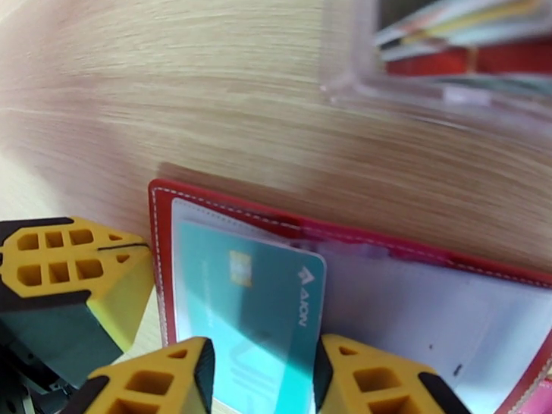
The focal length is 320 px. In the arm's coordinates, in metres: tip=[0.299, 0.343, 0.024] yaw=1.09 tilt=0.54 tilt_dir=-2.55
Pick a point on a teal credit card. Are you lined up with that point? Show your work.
Teal credit card: at (249, 309)
Spot straight below the gripper: (272, 341)
Offset right in the picture ~ -0.010 m
Offset up in the picture ~ 0.010 m
Picture right, in the arm's axes = (cos(yaw), sin(yaw)) = (cos(1.09), sin(1.09)) = (0.462, 0.887)
Picture up, in the arm's axes = (-sin(yaw), cos(yaw)) = (-0.887, 0.462)
Move = offset right * picture right + offset up * picture up = -0.010 * (0.462, 0.887) + 0.010 * (-0.887, 0.462) = (-0.013, -0.004) m
New position = tip + move = (0.299, 0.343) + (-0.013, -0.004) = (0.286, 0.339) m
Distance to move = sqrt((-0.013)**2 + (-0.004)**2) = 0.014 m
Lined up (within 0.02 m)? 0.014 < 0.02, so yes
